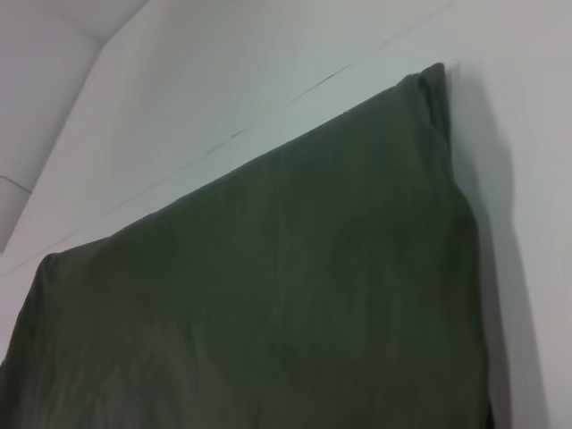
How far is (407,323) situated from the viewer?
24.8 cm

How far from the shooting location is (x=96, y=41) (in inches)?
47.49

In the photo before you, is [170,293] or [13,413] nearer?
[170,293]

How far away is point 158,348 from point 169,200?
182 millimetres

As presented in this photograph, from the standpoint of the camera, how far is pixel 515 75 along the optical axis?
289 mm

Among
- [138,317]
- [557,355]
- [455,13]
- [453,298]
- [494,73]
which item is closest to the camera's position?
[557,355]

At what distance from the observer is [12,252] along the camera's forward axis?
33.99 inches

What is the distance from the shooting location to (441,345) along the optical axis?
23.2cm

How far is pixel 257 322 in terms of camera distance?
12.69 inches

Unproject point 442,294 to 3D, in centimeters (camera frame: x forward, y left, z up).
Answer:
(24.5, -6.9, -3.5)

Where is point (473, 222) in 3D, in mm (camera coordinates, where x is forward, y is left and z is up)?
(254, -85, -2)

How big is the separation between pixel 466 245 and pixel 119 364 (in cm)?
28.6

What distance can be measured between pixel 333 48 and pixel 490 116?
201 mm

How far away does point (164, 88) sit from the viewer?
74.9cm

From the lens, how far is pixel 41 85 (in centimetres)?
110.6

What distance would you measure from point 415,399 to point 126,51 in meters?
1.01

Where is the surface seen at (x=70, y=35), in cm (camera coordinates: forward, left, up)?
(117.6, 47.4, 39.3)

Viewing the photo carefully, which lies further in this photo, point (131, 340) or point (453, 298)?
point (131, 340)

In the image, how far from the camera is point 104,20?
1150mm

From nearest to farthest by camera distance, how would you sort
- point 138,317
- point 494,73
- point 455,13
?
1. point 494,73
2. point 455,13
3. point 138,317

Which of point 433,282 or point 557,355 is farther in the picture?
point 433,282

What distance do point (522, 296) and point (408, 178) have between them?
0.09 m

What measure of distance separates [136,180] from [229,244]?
28.7 centimetres
